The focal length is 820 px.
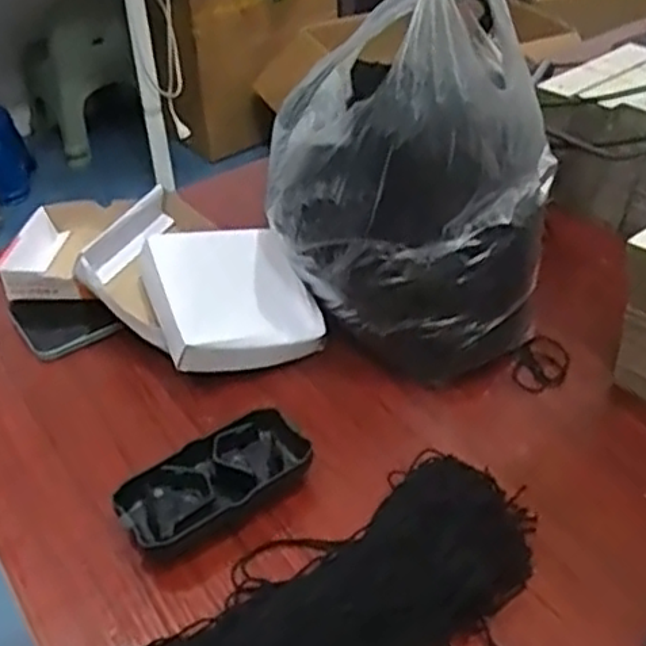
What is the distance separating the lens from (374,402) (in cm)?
53.7

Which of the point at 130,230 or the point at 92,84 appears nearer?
the point at 130,230

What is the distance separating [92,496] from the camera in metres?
0.473

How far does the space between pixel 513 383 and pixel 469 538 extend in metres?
0.158

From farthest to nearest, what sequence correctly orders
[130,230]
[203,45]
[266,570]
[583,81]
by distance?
[203,45] → [583,81] → [130,230] → [266,570]

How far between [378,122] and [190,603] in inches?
10.75

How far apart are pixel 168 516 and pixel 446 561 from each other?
0.148 meters

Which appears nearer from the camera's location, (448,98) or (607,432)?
(448,98)

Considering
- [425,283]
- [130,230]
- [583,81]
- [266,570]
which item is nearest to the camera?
[266,570]

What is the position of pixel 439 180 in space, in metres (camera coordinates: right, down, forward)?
(0.066, -0.080, 0.459)

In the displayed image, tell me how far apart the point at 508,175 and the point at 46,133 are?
2.154m

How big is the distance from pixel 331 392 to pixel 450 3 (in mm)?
251

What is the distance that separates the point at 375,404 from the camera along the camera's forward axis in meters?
0.537

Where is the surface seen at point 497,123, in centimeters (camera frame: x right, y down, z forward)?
(9.7, -11.1, 45.3)

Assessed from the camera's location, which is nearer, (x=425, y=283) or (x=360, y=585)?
(x=360, y=585)

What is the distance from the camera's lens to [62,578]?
1.426 feet

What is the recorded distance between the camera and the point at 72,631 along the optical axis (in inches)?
16.37

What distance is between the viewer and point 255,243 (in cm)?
58.5

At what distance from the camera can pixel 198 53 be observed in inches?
82.87

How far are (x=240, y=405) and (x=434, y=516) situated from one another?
0.530 feet

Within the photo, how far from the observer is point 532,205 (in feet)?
1.708

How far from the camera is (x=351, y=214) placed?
0.489 m

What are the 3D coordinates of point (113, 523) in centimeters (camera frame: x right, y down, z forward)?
(-11.8, 11.2, 46.2)
